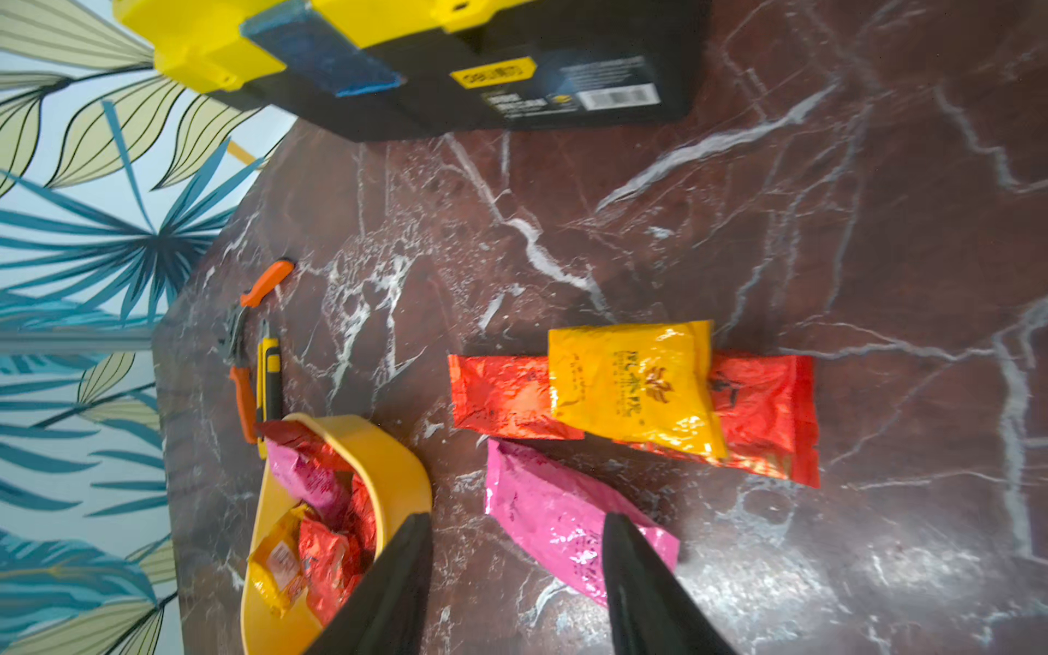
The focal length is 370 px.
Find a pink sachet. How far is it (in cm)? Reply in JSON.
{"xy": [547, 503], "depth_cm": 22.1}
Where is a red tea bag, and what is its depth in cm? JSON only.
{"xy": [500, 387], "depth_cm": 25.5}
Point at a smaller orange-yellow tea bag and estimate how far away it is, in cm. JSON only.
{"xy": [627, 374], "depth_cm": 17.9}
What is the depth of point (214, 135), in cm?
47.6
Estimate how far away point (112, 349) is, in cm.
72.1
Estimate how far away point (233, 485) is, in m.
0.518
